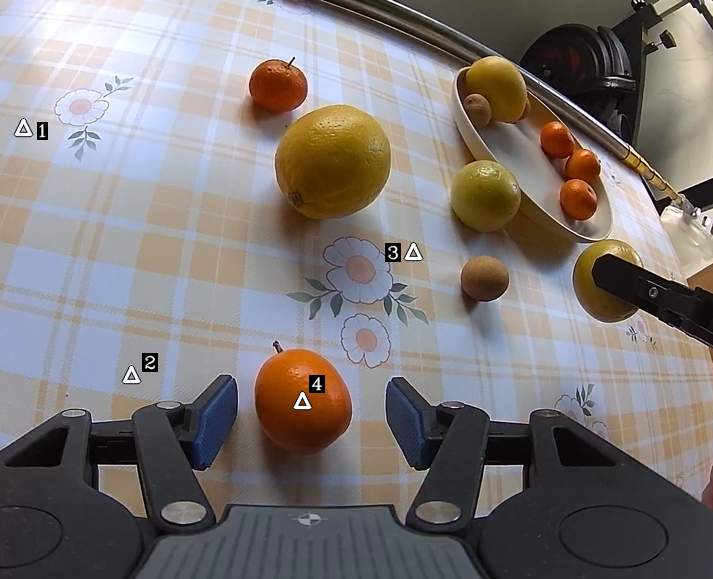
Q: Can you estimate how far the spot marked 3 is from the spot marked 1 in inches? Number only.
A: 9.0
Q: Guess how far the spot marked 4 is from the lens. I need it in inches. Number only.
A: 5.4
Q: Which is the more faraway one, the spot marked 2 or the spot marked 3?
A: spot marked 3
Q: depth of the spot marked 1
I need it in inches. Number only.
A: 6.4
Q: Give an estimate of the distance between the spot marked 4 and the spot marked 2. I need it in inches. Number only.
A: 2.7
